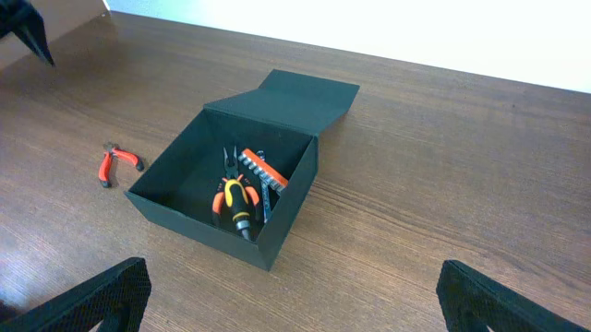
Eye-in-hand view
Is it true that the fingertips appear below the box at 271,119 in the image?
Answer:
Yes.
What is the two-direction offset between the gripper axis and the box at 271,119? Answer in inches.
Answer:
Move 1.4 inches to the left and 2.2 inches down.
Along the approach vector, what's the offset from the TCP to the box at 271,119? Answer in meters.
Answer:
The box at 271,119: 0.372 meters.
